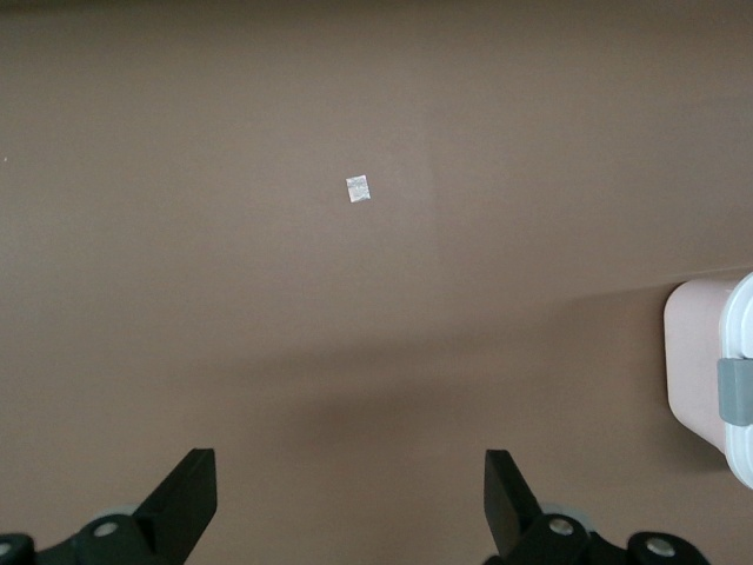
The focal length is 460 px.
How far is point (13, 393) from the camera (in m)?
0.521
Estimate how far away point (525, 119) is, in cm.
50.2
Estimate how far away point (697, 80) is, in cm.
50.8
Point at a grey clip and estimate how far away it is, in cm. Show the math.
Location: (735, 371)
Endpoints: (735, 359), (735, 424)
Size in pixels = 424 - 359 = 65 px
Actual size ≈ 6.5 cm
Distance = focal length * actual size / size in pixels = 460 * 6.5 / 65 = 46.0 cm
